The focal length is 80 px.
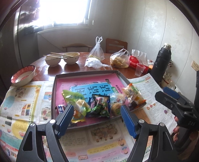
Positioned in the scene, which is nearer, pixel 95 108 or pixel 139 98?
pixel 95 108

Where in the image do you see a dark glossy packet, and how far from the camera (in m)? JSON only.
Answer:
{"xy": [99, 106], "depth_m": 0.187}

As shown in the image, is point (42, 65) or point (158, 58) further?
point (42, 65)

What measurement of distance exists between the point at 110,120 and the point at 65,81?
9.10 inches

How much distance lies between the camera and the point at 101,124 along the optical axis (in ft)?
0.663

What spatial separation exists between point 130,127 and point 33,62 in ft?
2.363

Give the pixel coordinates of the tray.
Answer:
(86, 124)

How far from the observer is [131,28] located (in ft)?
3.183

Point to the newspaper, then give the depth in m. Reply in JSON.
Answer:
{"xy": [153, 94], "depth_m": 0.346}

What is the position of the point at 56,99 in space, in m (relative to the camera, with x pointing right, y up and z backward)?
(-0.140, -0.049, -0.229)

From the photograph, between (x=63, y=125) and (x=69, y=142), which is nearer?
(x=63, y=125)

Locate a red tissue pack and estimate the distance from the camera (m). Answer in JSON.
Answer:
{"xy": [135, 59], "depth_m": 0.515}

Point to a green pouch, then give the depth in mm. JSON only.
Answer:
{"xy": [73, 98], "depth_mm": 207}

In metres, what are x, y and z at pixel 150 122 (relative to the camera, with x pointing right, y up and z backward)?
(0.199, -0.140, -0.214)

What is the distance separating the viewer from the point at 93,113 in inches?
7.03

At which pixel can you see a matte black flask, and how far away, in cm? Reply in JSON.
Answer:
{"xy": [161, 62], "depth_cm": 34.7}

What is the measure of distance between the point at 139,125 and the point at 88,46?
4.268 feet

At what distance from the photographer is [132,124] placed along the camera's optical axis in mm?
70

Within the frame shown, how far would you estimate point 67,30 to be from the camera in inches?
37.11

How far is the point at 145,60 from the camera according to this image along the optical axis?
48.9cm

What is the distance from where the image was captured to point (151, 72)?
439 millimetres

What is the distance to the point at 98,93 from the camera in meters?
0.283

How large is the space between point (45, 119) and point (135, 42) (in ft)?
4.518
